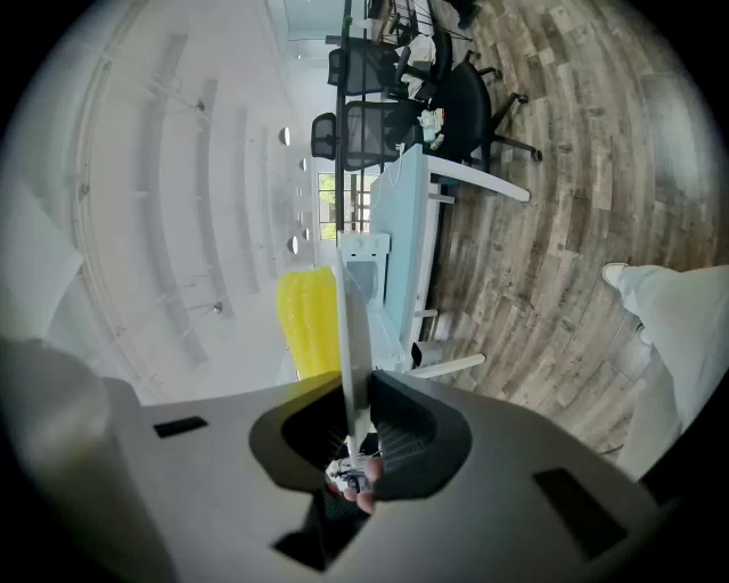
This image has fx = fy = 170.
[INFO] the spot at 435,310 z distance from camera: 177.8 centimetres.
[INFO] point-to-point distance the spot at 402,208–the spot at 327,345: 72.1 centimetres.
[INFO] nearest pick (the spot at 210,241, the spot at 392,361): The spot at 392,361.
[INFO] the spot at 327,345 observed depth: 10.3 centimetres.
[INFO] measured depth of the spot at 342,380: 8.8 centimetres.
[INFO] direct distance the spot at 342,380–the spot at 435,310: 186.7 centimetres.
[INFO] the spot at 399,163 depth from viewpoint: 67.1 centimetres.
